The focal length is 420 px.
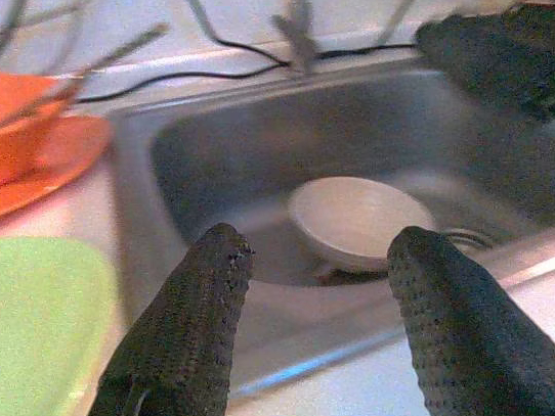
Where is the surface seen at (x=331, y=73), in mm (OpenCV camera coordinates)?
(71, -178, 547)

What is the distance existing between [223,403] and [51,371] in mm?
135

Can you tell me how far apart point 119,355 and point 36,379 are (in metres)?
0.138

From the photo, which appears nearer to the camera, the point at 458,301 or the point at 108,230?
the point at 458,301

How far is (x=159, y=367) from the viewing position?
0.060 metres

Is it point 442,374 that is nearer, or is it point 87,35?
point 442,374

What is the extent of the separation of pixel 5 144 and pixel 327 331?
26.2 centimetres

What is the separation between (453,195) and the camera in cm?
58.4

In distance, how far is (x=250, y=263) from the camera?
10.2 centimetres

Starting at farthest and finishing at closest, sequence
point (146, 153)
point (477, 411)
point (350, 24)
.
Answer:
point (350, 24)
point (146, 153)
point (477, 411)

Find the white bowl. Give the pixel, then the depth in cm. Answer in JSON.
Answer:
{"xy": [356, 219], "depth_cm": 50.4}

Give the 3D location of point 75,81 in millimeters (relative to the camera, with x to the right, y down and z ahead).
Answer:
(-166, -104, 341)

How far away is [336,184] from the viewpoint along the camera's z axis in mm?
543

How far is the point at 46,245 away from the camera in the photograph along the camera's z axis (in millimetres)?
243

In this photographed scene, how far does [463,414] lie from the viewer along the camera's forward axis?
2.51 inches

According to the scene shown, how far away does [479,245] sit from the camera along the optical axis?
520 millimetres

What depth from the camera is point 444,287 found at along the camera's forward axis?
73 mm

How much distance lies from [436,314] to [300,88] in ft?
1.552
